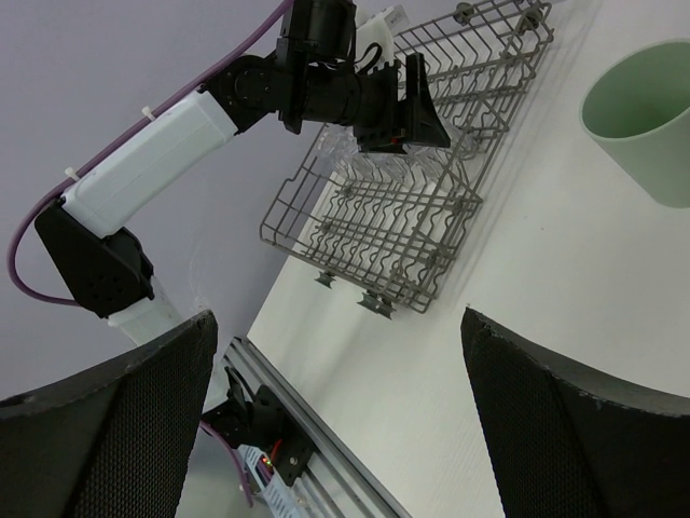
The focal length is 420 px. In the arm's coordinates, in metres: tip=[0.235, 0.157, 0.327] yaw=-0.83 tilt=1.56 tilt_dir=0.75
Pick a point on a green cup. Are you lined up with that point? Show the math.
Green cup: pixel (636, 110)
Going straight down, the gripper lands at: (639, 470)
Gap right in the picture ≈ 0.131 m
Gap up in the picture ≈ 0.249 m
Picture right, in the arm's axes = (cos(yaw), sin(yaw)) = (cos(-0.83), sin(-0.83)) = (0.675, -0.738)
Picture up, in the arm's axes = (-sin(yaw), cos(yaw)) = (0.738, 0.675)
Move = gap right * picture right + gap up * picture up = 0.131 * (0.675, -0.738) + 0.249 * (0.738, 0.675) = (0.272, 0.071) m
Goal = tip + move = (0.235, 0.157) + (0.272, 0.071) = (0.507, 0.228) m
Length of the move = sqrt(0.272^2 + 0.071^2) = 0.281 m
Lined up (within 0.02 m)? 0.281 >= 0.02, so no
